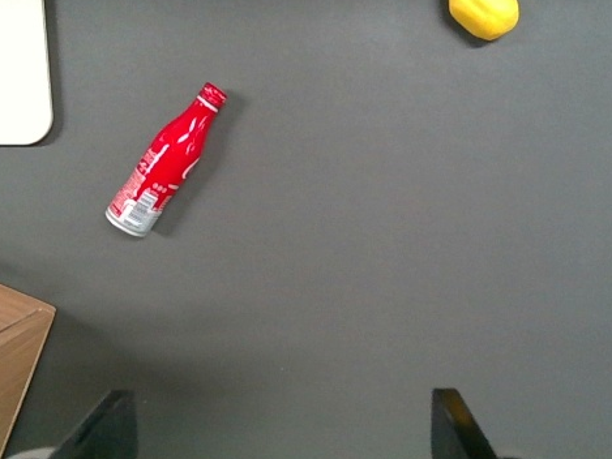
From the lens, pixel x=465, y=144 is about 582 mm away.
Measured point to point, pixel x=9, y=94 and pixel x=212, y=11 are 251 mm apart.
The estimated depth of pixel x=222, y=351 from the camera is 620 mm.
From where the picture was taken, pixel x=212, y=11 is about 561 mm away.
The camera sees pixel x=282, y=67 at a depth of 571 mm.
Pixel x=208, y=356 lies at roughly 621 mm from the camera.
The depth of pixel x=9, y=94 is 572 mm.
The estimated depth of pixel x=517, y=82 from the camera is 572 mm.
